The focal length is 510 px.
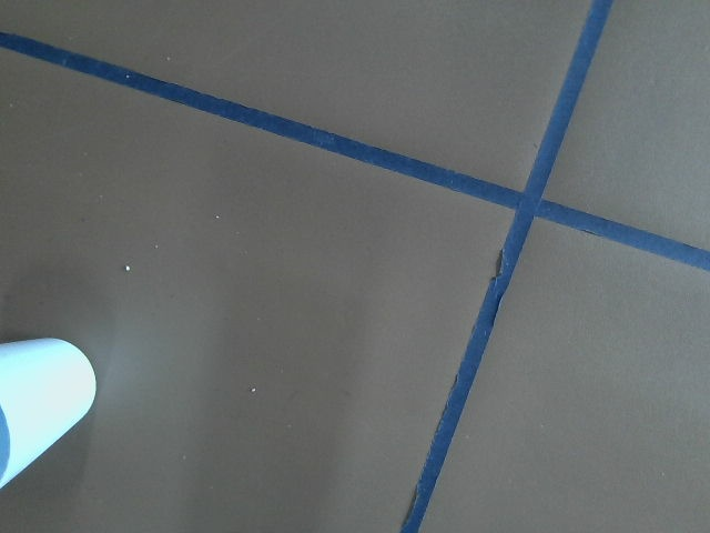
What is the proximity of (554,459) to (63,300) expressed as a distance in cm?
31.3

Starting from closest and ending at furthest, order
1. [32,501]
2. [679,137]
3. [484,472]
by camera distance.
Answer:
1. [679,137]
2. [484,472]
3. [32,501]

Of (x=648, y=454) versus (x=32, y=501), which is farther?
(x=32, y=501)

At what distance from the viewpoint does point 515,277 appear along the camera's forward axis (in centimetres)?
29.1

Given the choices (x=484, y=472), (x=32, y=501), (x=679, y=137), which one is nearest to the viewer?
(x=679, y=137)

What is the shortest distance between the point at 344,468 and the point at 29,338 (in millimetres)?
216

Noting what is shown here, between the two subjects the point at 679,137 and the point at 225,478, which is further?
the point at 225,478

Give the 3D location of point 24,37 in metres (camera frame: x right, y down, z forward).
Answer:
(-0.201, -0.138, 0.310)

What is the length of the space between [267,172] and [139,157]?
0.08m

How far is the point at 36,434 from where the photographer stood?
258mm

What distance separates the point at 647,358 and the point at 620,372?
1.6 centimetres

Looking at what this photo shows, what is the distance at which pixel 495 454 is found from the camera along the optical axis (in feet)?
0.99

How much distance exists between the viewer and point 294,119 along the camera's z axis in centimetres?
29.7

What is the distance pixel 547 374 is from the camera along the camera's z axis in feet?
0.96

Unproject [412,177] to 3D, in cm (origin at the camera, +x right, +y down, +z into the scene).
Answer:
(3.2, -5.0, 29.2)

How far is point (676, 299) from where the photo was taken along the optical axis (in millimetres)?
283

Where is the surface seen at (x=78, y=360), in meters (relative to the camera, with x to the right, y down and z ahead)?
(-0.169, 0.058, 0.312)

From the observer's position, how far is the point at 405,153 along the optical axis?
0.29 meters

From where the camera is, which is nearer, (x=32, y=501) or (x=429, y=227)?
(x=429, y=227)

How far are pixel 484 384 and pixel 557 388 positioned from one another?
0.04m

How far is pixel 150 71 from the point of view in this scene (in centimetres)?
30.4

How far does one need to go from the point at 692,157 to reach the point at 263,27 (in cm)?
24.8

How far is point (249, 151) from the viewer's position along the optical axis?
0.30m
